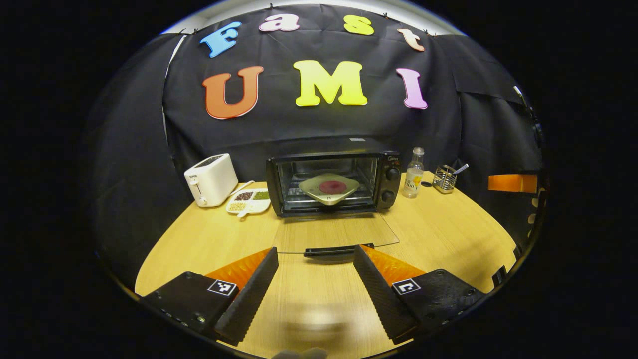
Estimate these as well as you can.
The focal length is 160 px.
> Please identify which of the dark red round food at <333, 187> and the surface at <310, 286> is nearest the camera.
The surface at <310, 286>
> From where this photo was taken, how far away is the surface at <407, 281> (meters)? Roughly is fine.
Around 0.07 meters
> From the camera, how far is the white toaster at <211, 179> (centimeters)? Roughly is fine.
Around 42 centimeters
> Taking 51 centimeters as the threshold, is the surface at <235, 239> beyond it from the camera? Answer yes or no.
No
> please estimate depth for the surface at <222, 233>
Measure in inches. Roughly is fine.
Around 14 inches
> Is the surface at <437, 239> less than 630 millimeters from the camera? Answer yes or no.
Yes
